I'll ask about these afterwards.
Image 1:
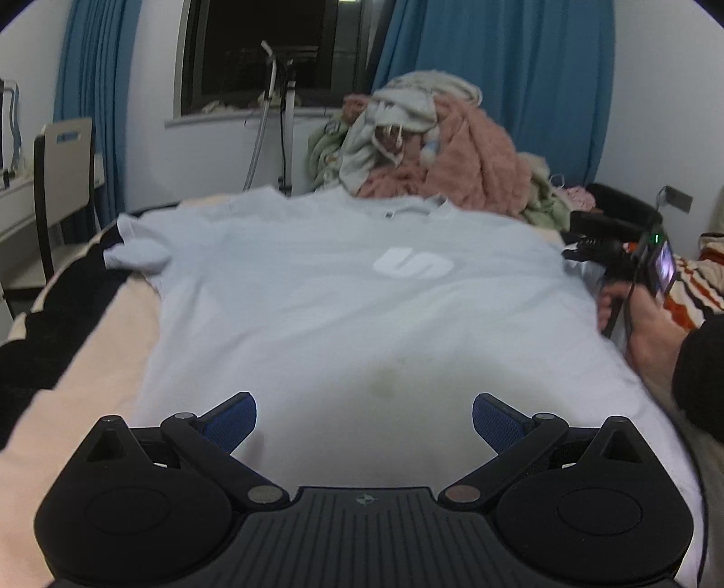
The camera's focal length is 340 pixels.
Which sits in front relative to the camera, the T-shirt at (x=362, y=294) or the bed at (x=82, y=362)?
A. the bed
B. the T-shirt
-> A.
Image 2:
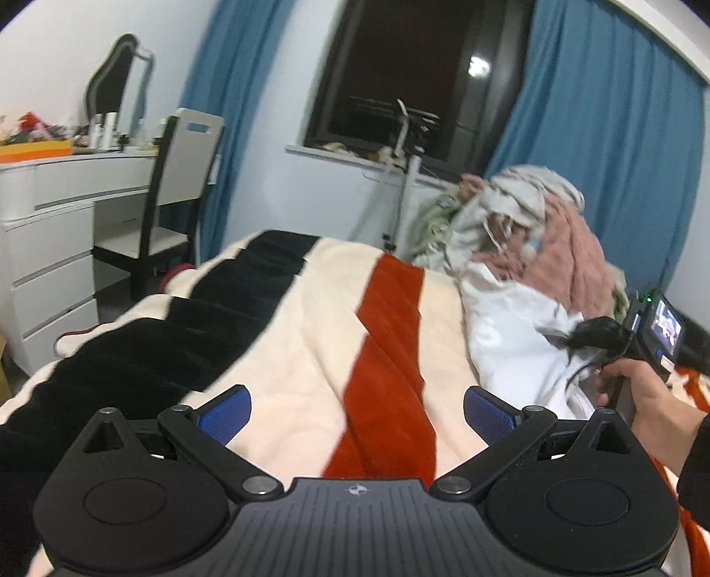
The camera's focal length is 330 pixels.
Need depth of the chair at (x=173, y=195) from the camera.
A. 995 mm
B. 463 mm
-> A.
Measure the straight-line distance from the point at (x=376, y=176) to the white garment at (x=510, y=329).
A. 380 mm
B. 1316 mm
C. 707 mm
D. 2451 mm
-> B.
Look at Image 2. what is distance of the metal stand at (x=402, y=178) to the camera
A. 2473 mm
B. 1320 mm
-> B.
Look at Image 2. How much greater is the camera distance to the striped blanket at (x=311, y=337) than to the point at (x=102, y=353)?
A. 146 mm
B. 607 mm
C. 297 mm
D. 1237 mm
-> A.
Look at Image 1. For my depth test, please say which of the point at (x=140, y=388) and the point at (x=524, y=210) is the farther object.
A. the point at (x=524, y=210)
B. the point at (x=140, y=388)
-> A.
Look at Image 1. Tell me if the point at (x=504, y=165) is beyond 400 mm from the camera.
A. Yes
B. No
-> A.
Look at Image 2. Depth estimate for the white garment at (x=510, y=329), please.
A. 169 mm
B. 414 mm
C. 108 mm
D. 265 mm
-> B.
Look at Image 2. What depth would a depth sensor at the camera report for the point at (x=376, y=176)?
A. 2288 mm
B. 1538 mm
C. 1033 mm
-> B.
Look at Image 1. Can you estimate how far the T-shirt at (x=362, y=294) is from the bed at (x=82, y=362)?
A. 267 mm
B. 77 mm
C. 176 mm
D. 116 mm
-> A.
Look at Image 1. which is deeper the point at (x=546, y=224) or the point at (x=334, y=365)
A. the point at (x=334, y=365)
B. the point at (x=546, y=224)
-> B.
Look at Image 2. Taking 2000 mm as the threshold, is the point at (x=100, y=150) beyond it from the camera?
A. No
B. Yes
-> A.
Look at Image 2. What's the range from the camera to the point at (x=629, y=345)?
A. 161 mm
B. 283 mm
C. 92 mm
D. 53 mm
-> B.
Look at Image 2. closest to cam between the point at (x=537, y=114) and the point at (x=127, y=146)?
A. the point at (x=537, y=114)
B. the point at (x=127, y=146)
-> B.
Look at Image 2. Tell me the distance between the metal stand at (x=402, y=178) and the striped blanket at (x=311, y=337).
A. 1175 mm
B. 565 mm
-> A.
